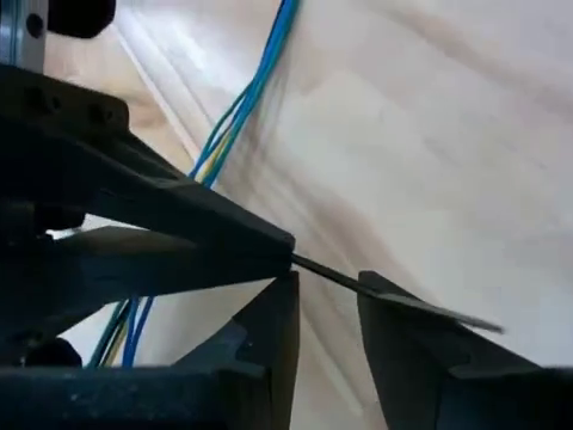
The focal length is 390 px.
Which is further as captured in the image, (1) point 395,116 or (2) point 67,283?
(1) point 395,116

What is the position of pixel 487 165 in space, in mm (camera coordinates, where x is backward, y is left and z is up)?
(-150, -79, 20)

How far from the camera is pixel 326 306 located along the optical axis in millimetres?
174

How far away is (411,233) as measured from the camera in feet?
0.503

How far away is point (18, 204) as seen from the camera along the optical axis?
0.106 m

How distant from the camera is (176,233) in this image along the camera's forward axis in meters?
0.112

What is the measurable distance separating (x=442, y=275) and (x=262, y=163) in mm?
108

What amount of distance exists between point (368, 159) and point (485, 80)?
0.196ft

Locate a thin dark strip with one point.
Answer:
(326, 274)

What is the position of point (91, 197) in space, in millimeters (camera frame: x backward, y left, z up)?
(-106, 53, 5)

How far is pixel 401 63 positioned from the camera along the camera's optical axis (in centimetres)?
19.0

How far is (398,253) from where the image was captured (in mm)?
152

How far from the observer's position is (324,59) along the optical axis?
0.713 feet

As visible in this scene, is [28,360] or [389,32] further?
[389,32]

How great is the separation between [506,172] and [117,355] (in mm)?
204

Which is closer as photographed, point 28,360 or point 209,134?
point 28,360

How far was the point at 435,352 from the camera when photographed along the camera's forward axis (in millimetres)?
61

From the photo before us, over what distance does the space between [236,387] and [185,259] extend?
0.273 ft
